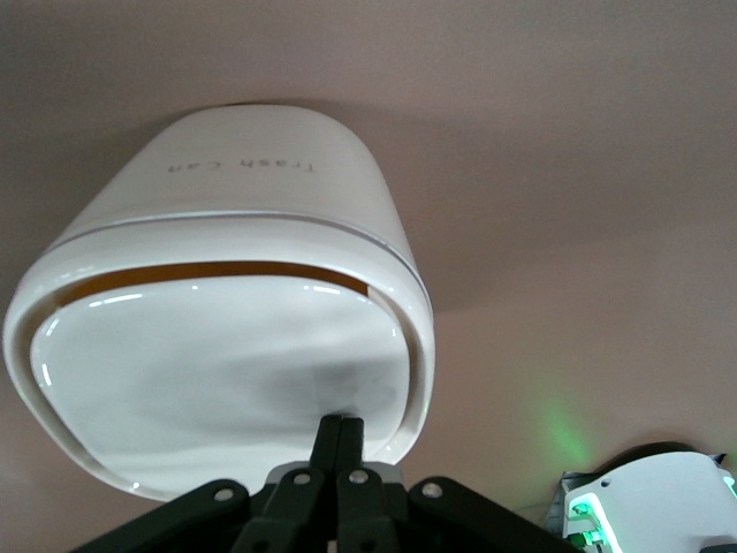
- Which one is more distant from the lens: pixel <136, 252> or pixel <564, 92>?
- Pixel <564, 92> is the more distant one.
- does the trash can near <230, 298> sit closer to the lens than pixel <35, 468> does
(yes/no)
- yes
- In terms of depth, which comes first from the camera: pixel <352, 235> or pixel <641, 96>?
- Pixel <352, 235> is closer to the camera.
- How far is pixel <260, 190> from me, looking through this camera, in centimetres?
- It's about 12.7cm away.
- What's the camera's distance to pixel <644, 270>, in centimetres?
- Close to 31.1cm.
